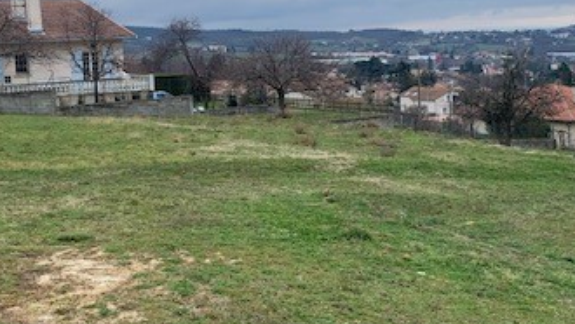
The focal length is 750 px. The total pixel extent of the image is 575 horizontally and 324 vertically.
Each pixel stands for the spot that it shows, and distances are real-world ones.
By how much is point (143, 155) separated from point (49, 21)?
2510 centimetres

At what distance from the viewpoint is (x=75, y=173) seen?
618 inches

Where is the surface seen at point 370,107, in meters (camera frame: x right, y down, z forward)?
(5.63, -3.78, 51.63)

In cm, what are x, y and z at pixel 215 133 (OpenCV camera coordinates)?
(-242, -97, 2503)

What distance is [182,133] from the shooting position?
2425 centimetres

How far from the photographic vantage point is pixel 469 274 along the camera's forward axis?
925cm

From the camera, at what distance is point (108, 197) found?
13.0 m

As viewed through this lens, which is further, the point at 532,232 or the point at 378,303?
the point at 532,232

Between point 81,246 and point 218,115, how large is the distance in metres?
29.1

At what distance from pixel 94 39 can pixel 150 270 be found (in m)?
33.5

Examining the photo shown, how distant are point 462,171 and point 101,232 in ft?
37.9

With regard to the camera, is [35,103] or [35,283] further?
[35,103]

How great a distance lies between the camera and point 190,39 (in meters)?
60.5

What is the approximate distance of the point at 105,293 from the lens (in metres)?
7.38

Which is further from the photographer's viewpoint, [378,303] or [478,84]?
[478,84]

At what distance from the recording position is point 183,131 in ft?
81.9

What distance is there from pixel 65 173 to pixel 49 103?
16.8 m

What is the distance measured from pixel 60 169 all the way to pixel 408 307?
10497 mm

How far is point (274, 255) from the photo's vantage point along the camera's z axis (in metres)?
9.33

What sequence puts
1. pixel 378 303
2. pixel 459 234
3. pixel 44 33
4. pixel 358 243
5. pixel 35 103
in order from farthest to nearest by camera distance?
1. pixel 44 33
2. pixel 35 103
3. pixel 459 234
4. pixel 358 243
5. pixel 378 303

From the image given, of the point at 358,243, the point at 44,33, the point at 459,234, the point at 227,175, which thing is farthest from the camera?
the point at 44,33

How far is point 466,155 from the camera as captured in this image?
22730 mm

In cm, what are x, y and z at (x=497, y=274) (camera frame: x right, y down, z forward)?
(253, 135, 939)
